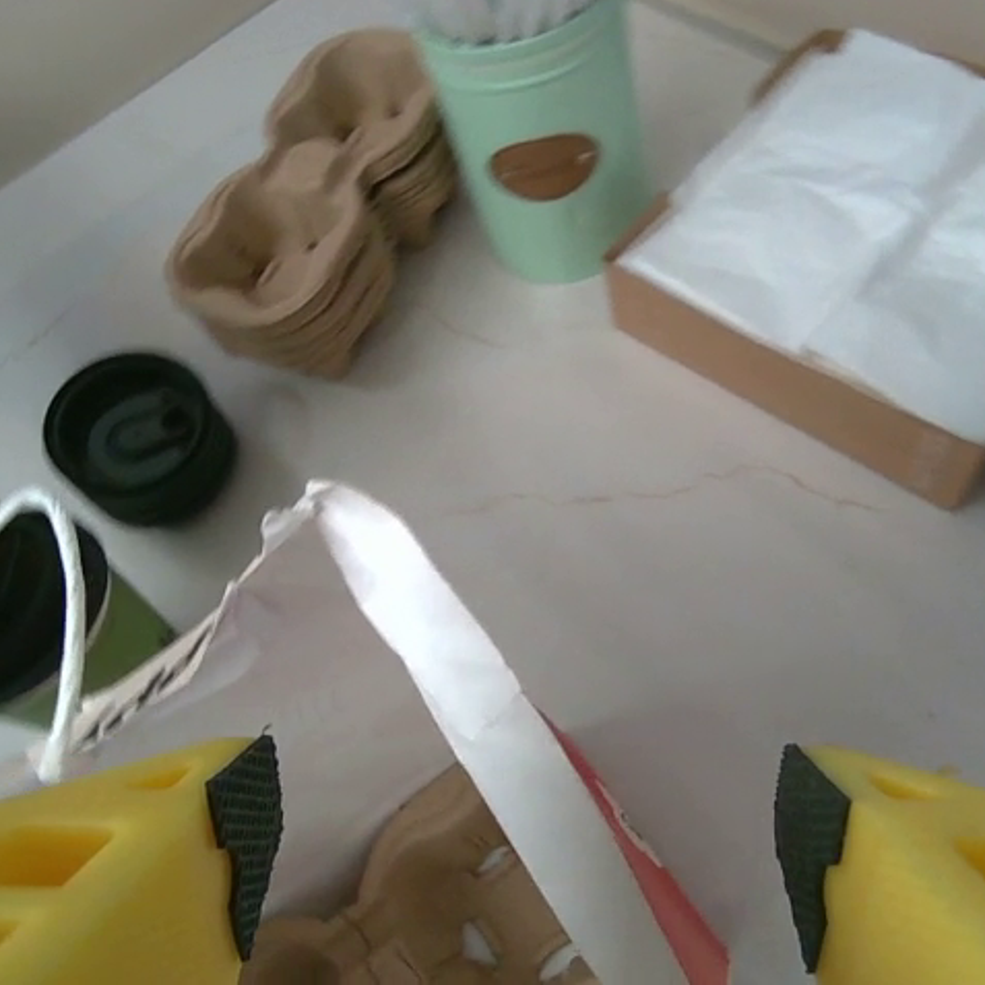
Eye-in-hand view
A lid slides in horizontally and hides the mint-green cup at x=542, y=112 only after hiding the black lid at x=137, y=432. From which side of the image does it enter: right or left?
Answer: left
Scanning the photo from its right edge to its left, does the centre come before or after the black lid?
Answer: before
